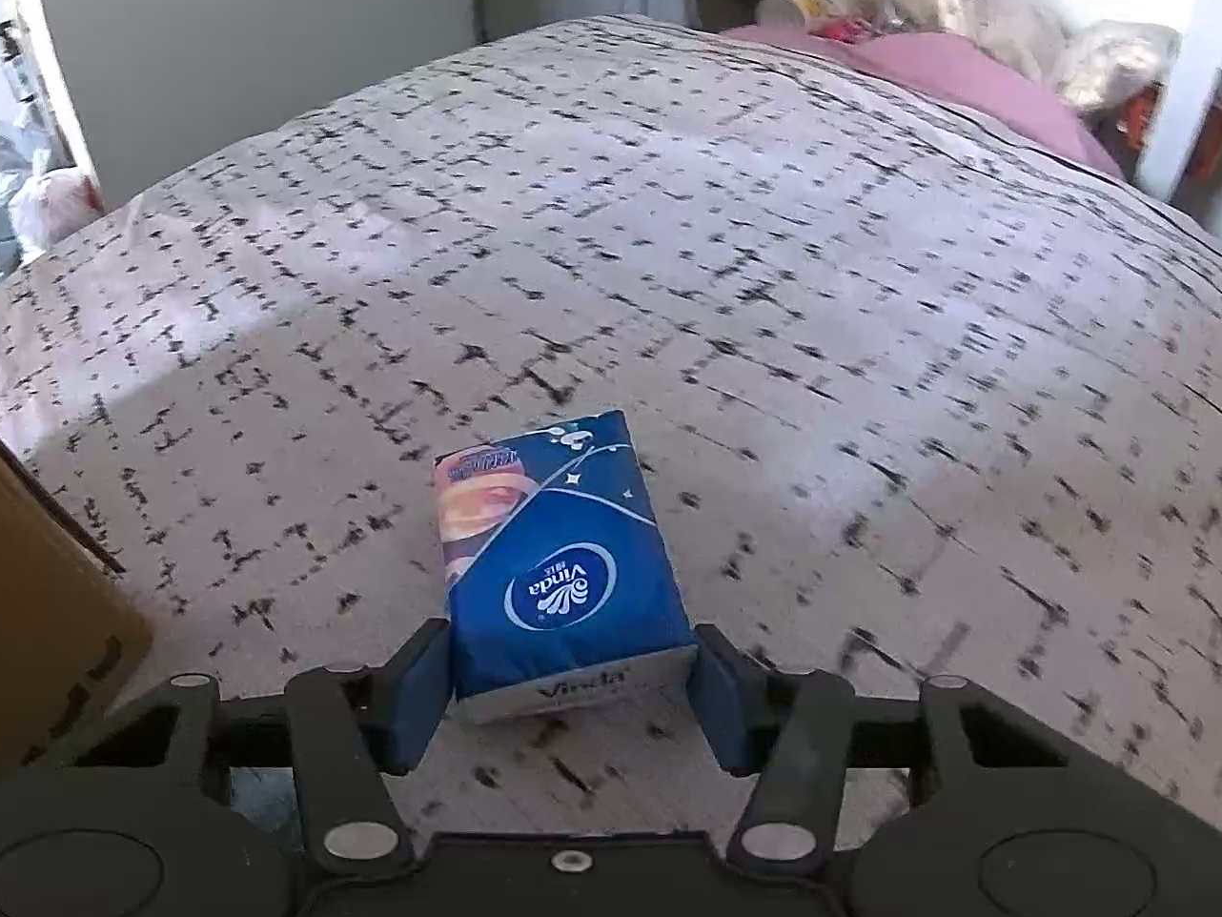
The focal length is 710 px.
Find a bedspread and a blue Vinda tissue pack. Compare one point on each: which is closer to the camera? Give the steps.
Bedspread: at (945, 401), depth ≈ 21.5 cm
Blue Vinda tissue pack: at (559, 574), depth ≈ 13.8 cm
Comparison: 13.8 < 21.5
Answer: blue Vinda tissue pack
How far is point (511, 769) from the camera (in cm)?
15.0
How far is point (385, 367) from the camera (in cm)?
25.0
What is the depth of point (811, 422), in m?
0.213
